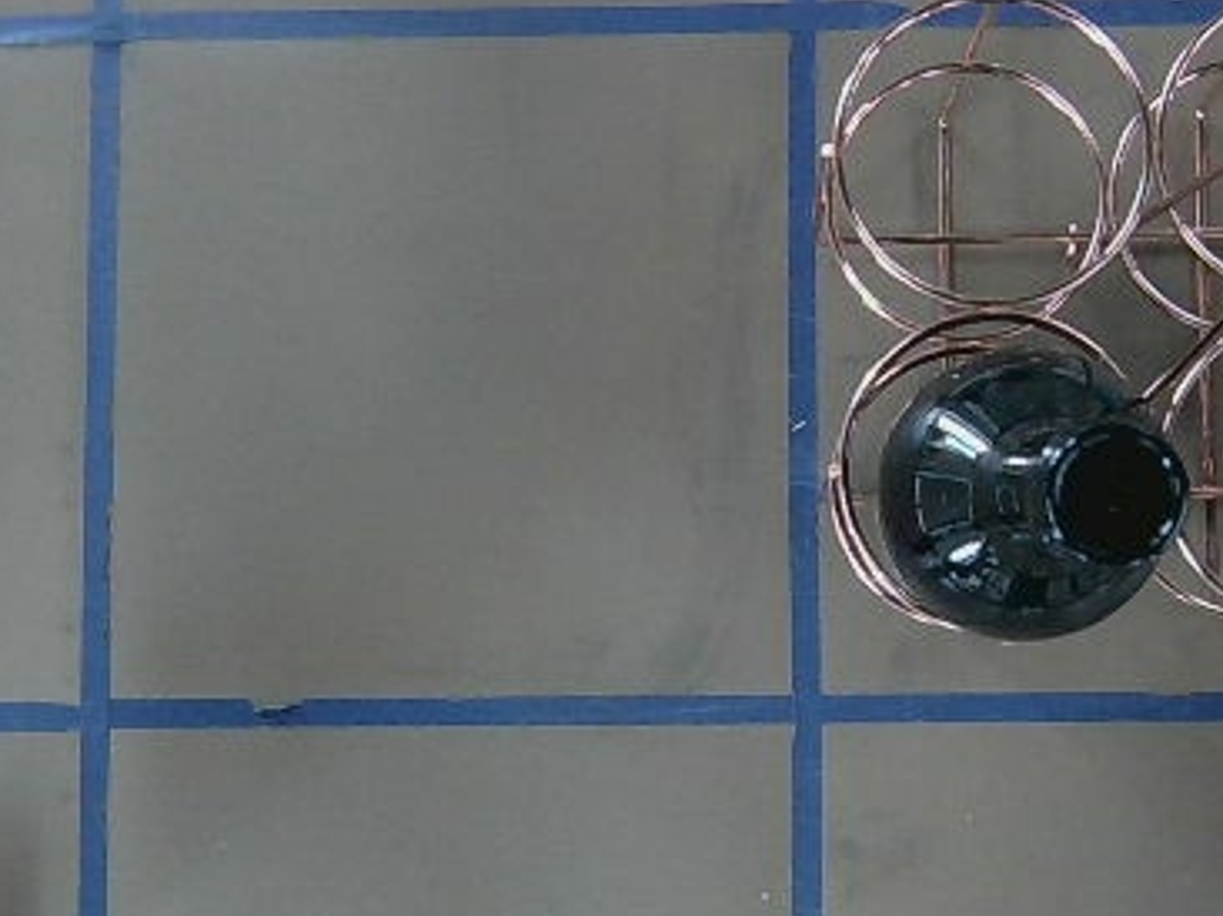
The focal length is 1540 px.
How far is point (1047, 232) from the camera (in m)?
0.530
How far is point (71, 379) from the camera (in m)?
0.536
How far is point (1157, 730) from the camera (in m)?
0.525
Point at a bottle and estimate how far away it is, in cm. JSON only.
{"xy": [1034, 489], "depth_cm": 28.4}
